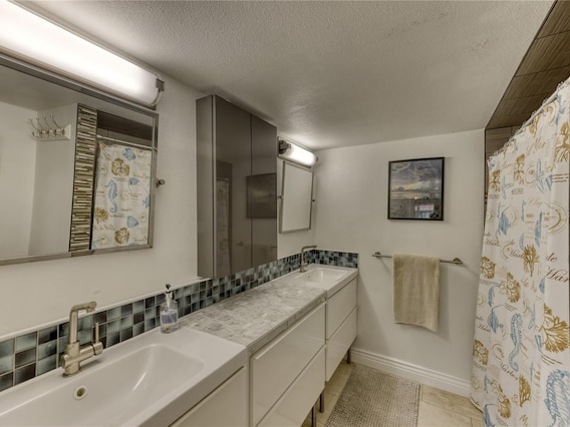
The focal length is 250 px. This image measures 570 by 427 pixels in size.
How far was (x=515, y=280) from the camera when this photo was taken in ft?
4.26

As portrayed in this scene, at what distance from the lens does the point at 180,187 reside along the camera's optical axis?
137 centimetres

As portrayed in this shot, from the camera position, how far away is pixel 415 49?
110cm

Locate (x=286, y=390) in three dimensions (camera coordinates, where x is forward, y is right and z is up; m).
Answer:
(1.37, 0.01, -0.97)

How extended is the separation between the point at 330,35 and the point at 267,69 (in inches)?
14.3

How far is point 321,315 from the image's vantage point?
1797 millimetres

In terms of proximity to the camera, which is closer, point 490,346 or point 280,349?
point 280,349

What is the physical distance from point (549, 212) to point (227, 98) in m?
1.61

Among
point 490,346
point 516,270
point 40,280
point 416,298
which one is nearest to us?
point 40,280

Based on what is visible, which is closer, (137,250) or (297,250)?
(137,250)

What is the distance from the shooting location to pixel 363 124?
2016 millimetres

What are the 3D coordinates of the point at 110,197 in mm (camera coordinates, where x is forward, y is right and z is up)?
(1068, -765, 68)

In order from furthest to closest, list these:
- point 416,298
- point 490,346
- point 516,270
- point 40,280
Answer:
point 416,298 → point 490,346 → point 516,270 → point 40,280

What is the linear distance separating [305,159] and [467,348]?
2175 mm

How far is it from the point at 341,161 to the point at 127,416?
251 cm

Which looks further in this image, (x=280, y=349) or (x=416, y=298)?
(x=416, y=298)

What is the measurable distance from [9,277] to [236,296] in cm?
114

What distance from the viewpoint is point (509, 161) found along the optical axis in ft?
4.65

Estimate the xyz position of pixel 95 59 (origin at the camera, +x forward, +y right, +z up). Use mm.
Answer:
(961, -749, 608)

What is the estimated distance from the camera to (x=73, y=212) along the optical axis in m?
0.96

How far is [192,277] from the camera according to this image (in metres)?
1.44

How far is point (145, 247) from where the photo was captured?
1.19m

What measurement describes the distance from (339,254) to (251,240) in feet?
4.35
